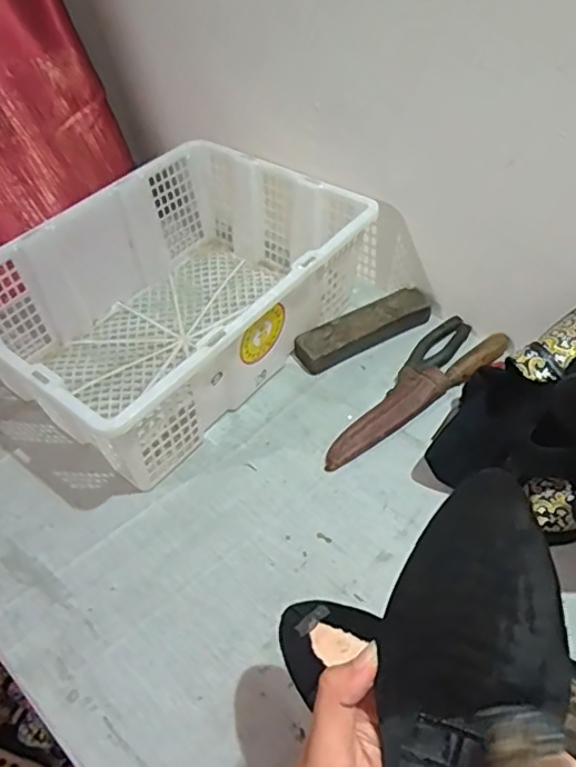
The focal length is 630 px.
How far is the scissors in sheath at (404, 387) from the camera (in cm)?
80.1
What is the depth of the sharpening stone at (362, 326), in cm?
87.1
